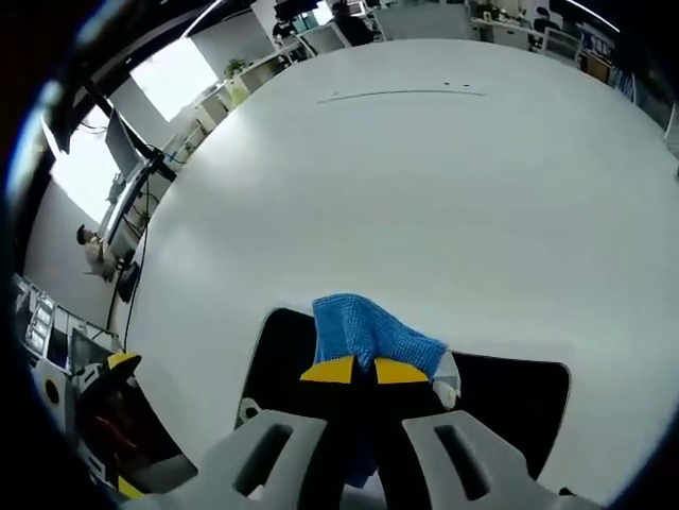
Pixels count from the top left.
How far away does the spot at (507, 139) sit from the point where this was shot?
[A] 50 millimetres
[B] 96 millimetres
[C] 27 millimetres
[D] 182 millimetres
[D] 182 millimetres
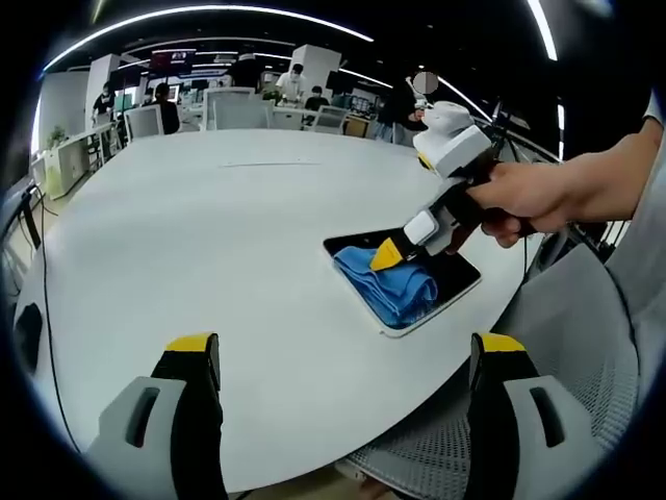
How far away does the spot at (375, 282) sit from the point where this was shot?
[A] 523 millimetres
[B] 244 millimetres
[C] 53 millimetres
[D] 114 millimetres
[B] 244 millimetres
